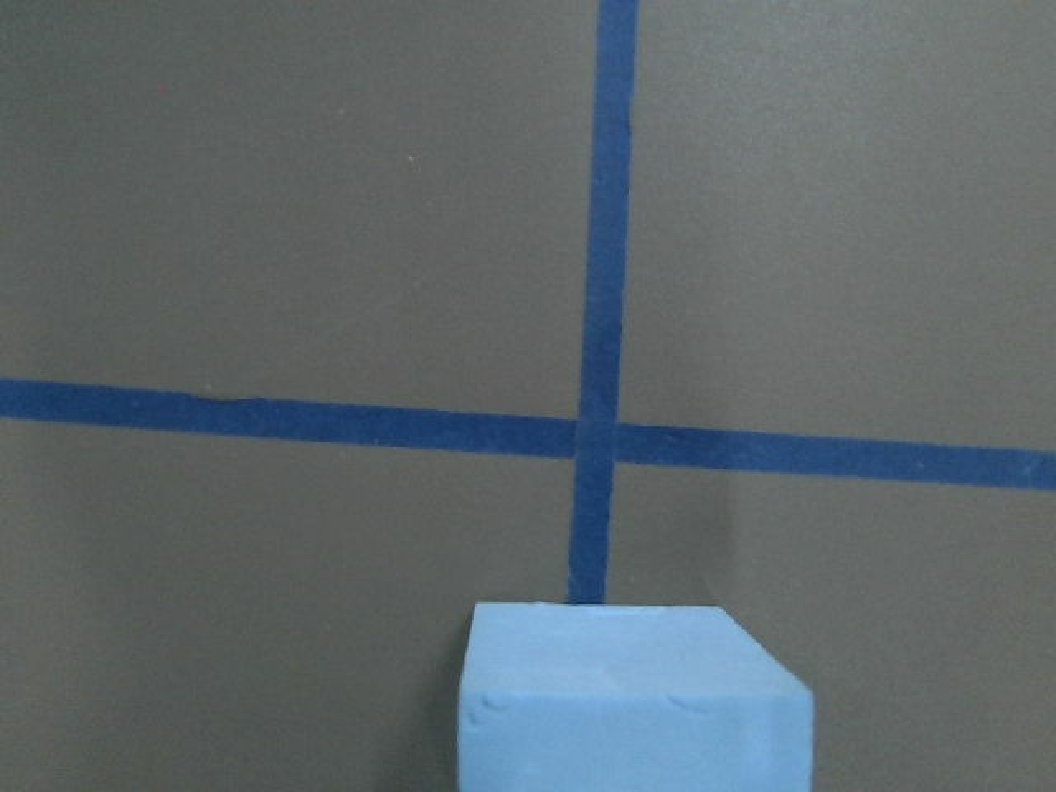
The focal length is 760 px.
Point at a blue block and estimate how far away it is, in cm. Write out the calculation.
Position in the image: (581, 697)
Edge pixels: (461, 697), (810, 697)
Span in the image = 810 - 461 = 349 px
Actual span ≈ 6.0 cm
Depth = focal length · actual span / span in the image = 760 · 6.0 / 349 = 13.1 cm
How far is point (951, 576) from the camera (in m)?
0.190
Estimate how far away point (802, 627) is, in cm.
18.9
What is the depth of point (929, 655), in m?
0.189
